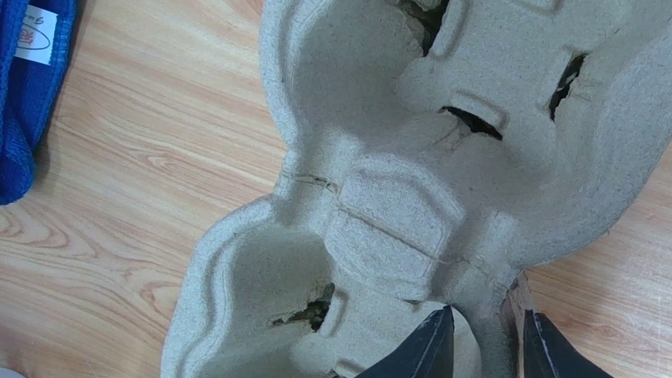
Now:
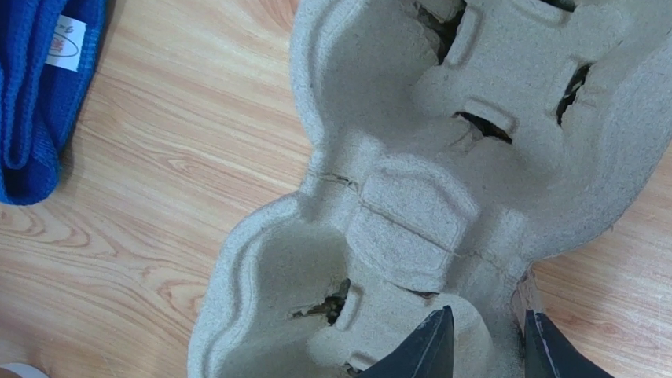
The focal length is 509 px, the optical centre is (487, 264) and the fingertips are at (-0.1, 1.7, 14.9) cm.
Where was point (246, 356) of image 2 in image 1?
[223, 366]
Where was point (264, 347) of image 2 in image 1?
[243, 357]
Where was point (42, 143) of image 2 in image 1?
[15, 140]
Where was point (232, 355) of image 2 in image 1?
[207, 366]
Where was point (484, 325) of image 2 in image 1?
[473, 335]
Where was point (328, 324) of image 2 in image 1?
[311, 330]
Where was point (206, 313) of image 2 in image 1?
[178, 323]
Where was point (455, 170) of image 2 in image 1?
[439, 171]
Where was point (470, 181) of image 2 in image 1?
[455, 182]
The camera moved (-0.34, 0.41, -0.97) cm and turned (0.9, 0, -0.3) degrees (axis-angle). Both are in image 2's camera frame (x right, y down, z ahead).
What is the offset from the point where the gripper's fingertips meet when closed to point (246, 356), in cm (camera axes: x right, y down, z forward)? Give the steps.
In image 1: (223, 366)
Lens distortion: small
Without the rotation = (223, 366) rotated by (-0.9, 0, 0.3) degrees = (222, 373)
Disparity in x = 222 - 246 = -24 px
Pixels from centre = 222 - 487 = -265 px
Depth = (focal length * move right - pixels from centre * move ahead) / disparity = (509 * (-0.34) - (-265) * (-0.97)) / (-24) = (-173.06 - 257.05) / (-24) = -430.11 / (-24) = 17.9 cm
Right of the camera = (x - centre x) * depth / focal length = (246 - 487) * 17.9 / 509 = -8.5 cm
Down from the camera = (y - centre y) * depth / focal length = (356 - 264) * 17.9 / 509 = 3.2 cm
Offset = (right, down, depth) - fingertips = (-8.5, 3.2, 17.9) - (-0.1, 1.7, 14.9) = (-8.4, 1.5, 3.0) cm
Between the fingers? no
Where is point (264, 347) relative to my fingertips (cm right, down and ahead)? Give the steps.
In image 1: (243, 357)
Lens distortion: small
Without the rotation = (243, 357) rotated by (-0.9, 0, 0.3) degrees = (242, 364)
Disparity in x = 242 - 264 = -22 px
Pixels from centre = 242 - 487 = -245 px
Depth = (focal length * move right - pixels from centre * move ahead) / disparity = (509 * (-0.34) - (-245) * (-0.97)) / (-22) = (-173.06 - 237.65) / (-22) = -410.71 / (-22) = 18.7 cm
Right of the camera = (x - centre x) * depth / focal length = (264 - 487) * 18.7 / 509 = -8.2 cm
Down from the camera = (y - centre y) * depth / focal length = (347 - 264) * 18.7 / 509 = 3.0 cm
Offset = (right, down, depth) - fingertips = (-8.2, 3.0, 18.7) - (-0.1, 1.7, 14.9) = (-8.1, 1.3, 3.8) cm
Between the fingers? no
